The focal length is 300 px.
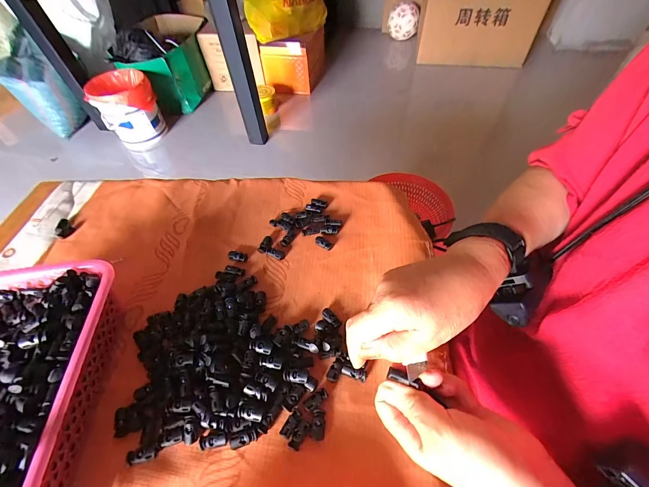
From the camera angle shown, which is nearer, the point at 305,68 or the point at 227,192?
the point at 227,192

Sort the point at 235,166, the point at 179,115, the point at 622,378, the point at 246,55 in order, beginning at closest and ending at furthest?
the point at 622,378
the point at 246,55
the point at 179,115
the point at 235,166

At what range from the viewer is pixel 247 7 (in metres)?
1.38

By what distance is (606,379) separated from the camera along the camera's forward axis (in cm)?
22.9

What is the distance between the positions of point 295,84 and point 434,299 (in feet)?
5.76

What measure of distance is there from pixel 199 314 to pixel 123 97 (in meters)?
1.33

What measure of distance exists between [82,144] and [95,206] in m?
1.22

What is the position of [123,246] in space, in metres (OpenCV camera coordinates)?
(-0.314, 0.005, 0.466)

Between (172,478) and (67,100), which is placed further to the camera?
(67,100)

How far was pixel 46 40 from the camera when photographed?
1165 mm

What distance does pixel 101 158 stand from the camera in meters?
1.46

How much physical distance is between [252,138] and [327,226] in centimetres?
111.5

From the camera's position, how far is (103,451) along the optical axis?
30.4cm

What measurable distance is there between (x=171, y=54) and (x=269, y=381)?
157.2 cm

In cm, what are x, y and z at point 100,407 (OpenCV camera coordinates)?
(-24.4, 17.9, 32.6)

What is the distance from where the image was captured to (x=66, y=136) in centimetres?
152.2

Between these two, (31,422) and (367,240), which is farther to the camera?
(367,240)

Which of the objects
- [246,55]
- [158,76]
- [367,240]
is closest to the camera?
[367,240]

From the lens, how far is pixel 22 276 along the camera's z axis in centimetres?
36.1

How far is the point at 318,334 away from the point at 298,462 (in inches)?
4.82

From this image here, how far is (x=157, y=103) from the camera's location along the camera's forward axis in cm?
138.0

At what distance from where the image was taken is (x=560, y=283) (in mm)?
280

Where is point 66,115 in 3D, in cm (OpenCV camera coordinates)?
(-128.2, -63.8, 148.5)
